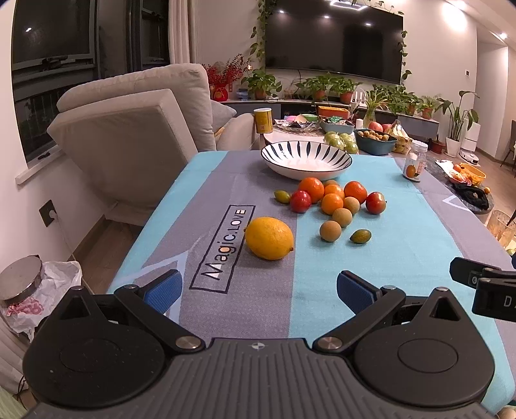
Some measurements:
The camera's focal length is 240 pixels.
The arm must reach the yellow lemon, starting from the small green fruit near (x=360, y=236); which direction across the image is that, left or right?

Left

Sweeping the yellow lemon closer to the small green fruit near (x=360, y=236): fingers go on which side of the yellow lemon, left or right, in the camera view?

Left

